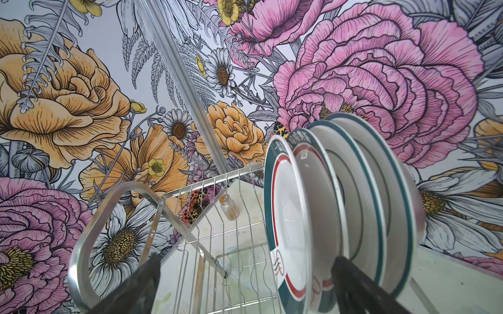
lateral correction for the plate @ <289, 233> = right
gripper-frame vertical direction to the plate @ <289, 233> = down
